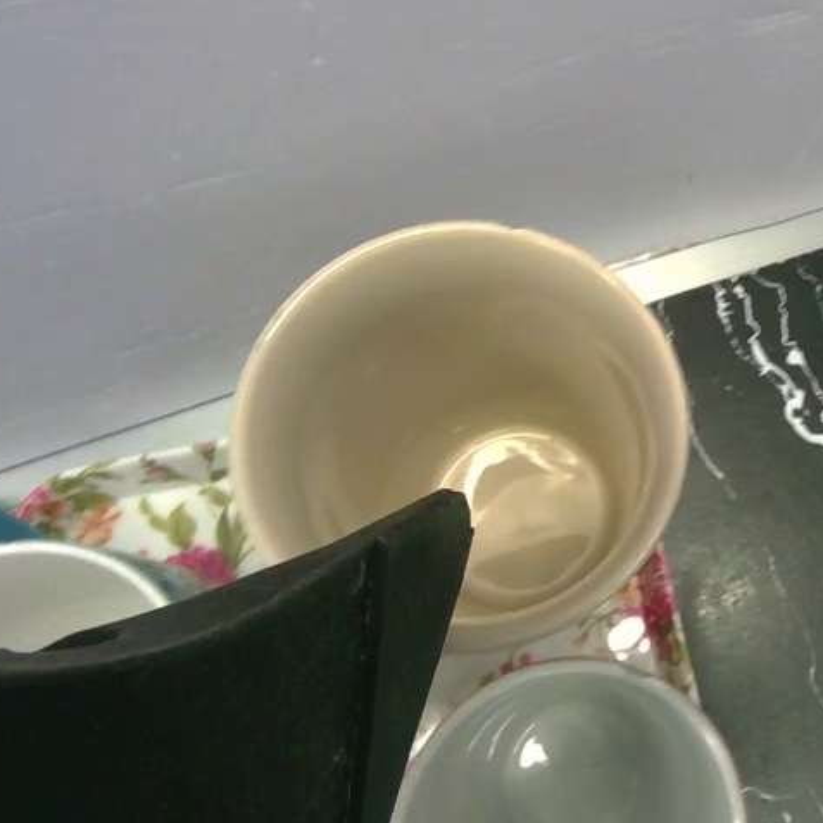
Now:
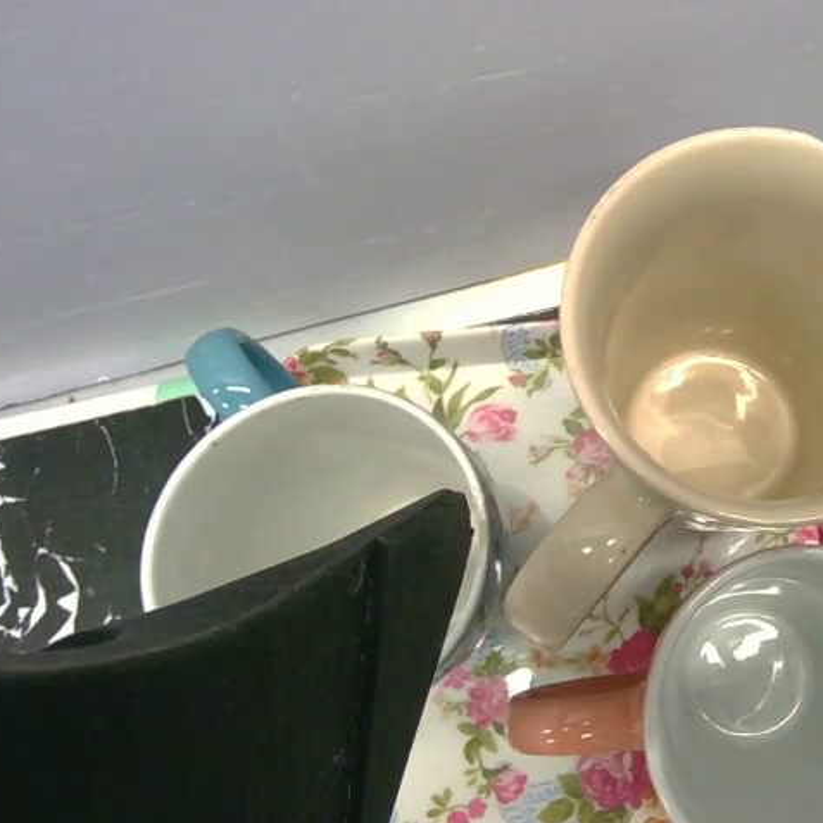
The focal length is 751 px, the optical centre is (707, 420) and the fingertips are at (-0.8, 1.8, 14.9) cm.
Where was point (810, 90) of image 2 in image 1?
[581, 161]
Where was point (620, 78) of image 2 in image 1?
[356, 171]
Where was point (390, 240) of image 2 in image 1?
[145, 352]
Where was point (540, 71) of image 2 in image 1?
[259, 173]
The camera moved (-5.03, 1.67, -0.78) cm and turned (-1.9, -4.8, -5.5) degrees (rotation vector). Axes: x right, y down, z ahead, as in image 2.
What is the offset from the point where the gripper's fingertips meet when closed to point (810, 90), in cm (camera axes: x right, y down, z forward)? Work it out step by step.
Match in image 1: (581, 161)
Lens distortion: small
With the camera's turn undone = (581, 161) rotated by (1.9, 4.8, 5.5) degrees = (670, 127)
Shift in x = 670 − 810 = -140 px
Pixels from centre = 670 − 707 = -37 px
Depth = (focal length × move right − pixels from centre × move ahead) / shift = (751 × (-5.03) − (-37) × (-0.78)) / (-140) = (-3777.53 − 28.86) / (-140) = -3806.39 / (-140) = 27.2 cm
Right of the camera = (x − centre x) × depth / focal length = (810 − 707) × 27.2 / 751 = 3.7 cm
Down from the camera = (y − centre y) × depth / focal length = (90 − 420) × 27.2 / 751 = -12.0 cm
Offset = (right, down, depth) − fingertips = (3.7, -12.0, 27.2) − (-0.8, 1.8, 14.9) = (4.5, -13.8, 12.3) cm
Between the fingers? no
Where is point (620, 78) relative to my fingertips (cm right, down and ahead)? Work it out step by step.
Match in image 1: (356, 171)
Lens distortion: small
With the camera's turn undone = (356, 171) rotated by (1.9, 4.8, 5.5) degrees = (452, 123)
Shift in x = 452 − 620 = -168 px
Pixels from centre = 452 − 707 = -255 px
Depth = (focal length × move right − pixels from centre × move ahead) / shift = (751 × (-5.03) − (-255) × (-0.78)) / (-168) = (-3777.53 − 198.9) / (-168) = -3976.43 / (-168) = 23.7 cm
Right of the camera = (x − centre x) × depth / focal length = (620 − 707) × 23.7 / 751 = -2.7 cm
Down from the camera = (y − centre y) × depth / focal length = (78 − 420) × 23.7 / 751 = -10.8 cm
Offset = (right, down, depth) − fingertips = (-2.7, -10.8, 23.7) − (-0.8, 1.8, 14.9) = (-1.9, -12.6, 8.8) cm
Between the fingers? no
